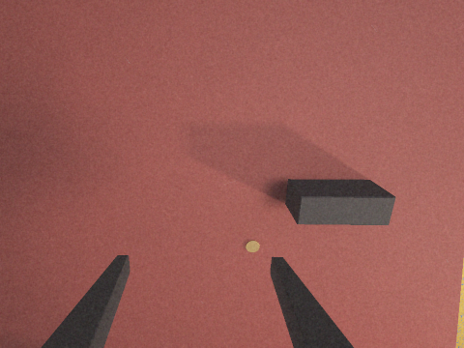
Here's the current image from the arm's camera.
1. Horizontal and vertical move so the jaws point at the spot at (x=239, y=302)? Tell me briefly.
Adjust 5.6 cm to the right and 24.8 cm down.
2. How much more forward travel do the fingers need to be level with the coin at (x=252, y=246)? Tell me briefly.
The coin at (x=252, y=246): 22.1 cm.
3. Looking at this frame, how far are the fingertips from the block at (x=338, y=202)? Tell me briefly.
23.1 cm, roughly.
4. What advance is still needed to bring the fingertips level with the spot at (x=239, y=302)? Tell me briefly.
22.1 cm or so.
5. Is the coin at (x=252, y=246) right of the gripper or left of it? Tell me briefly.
The coin at (x=252, y=246)? right.
